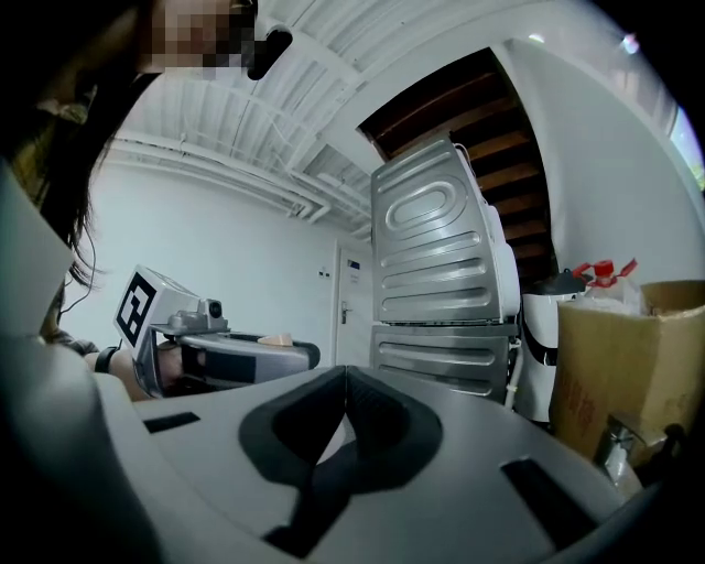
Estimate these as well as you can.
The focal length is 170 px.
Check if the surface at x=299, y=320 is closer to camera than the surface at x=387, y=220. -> No
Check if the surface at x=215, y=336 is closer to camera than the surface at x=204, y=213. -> Yes
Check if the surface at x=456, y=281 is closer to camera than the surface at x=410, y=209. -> Yes
